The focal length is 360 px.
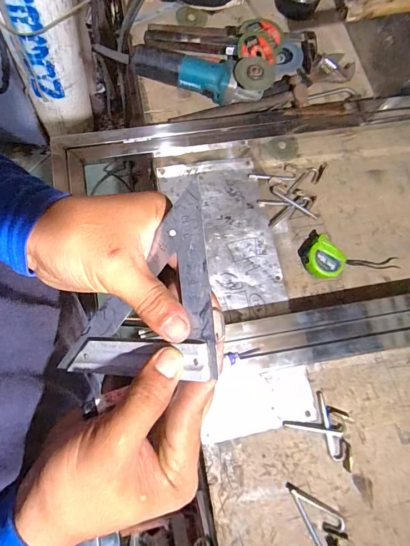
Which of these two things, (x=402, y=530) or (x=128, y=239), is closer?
(x=128, y=239)

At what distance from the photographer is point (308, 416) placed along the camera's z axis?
635mm

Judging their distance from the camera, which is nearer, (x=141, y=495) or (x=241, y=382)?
(x=141, y=495)

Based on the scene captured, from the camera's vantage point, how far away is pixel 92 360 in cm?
26.3

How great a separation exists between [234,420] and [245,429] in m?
0.021

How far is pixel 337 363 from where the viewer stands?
0.657 meters

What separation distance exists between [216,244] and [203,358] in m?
0.434

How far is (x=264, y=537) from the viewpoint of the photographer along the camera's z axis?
0.602 m

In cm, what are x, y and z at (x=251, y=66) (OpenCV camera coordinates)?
(8.6, -38.8, 62.6)

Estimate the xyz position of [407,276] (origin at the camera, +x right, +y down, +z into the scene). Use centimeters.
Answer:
(36.0, -0.4, 70.0)

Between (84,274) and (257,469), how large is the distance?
0.516 metres

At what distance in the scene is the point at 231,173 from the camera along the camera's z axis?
2.242ft

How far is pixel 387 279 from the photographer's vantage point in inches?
27.31

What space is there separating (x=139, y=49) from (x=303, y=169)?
1.325 ft

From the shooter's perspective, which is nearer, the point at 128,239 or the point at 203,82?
the point at 128,239

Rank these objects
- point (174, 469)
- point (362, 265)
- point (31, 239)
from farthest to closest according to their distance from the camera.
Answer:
point (362, 265)
point (174, 469)
point (31, 239)

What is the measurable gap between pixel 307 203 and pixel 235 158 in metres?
0.160

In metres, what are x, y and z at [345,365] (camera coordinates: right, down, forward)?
(0.228, 0.145, 0.658)

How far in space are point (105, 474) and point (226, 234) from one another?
49.7 cm

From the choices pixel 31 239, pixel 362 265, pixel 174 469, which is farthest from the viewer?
pixel 362 265

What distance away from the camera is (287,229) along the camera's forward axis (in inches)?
26.88

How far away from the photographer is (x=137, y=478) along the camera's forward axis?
225mm

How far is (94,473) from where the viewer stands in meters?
0.207
